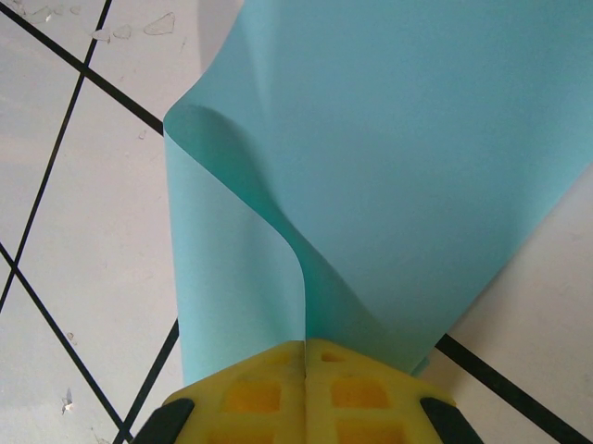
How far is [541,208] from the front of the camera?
0.233 feet

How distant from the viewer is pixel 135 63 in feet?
0.433

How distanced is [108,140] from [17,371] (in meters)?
0.121

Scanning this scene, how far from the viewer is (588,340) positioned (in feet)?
0.221

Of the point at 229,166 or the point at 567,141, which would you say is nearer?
the point at 567,141

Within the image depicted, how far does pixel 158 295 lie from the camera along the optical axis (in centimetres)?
12.4

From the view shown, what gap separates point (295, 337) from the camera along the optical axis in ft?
0.316

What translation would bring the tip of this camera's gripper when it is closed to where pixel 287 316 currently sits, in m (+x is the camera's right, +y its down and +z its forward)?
(-0.004, -0.010, 0.005)

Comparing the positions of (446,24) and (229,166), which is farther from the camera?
(229,166)

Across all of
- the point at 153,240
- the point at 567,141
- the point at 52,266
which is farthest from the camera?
the point at 52,266

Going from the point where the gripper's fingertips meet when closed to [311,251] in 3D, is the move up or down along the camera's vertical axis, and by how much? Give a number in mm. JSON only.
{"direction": "up", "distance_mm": 28}

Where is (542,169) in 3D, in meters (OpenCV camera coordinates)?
(0.048, -0.011, 0.071)

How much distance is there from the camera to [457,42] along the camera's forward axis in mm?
79

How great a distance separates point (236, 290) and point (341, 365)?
42 mm

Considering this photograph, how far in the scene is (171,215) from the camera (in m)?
0.121

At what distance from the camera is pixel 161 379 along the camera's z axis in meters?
0.122

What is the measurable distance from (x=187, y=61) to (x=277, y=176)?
0.054m

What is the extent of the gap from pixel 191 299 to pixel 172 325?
0.042 ft

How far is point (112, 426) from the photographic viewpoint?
13.5 centimetres

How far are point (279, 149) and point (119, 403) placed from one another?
0.363ft

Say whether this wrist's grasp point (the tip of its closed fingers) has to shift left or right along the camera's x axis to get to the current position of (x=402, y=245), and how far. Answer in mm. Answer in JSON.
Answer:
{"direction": "right", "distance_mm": 22}

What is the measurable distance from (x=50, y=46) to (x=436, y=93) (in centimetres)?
16.9

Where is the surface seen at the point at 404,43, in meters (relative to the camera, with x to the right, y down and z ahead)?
(0.025, -0.042, 0.084)

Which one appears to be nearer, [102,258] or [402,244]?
[402,244]

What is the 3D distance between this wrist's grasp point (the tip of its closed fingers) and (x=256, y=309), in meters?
0.020

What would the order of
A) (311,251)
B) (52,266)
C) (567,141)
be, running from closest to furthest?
(567,141) → (311,251) → (52,266)

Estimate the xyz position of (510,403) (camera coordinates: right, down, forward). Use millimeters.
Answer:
(43, 36, 73)
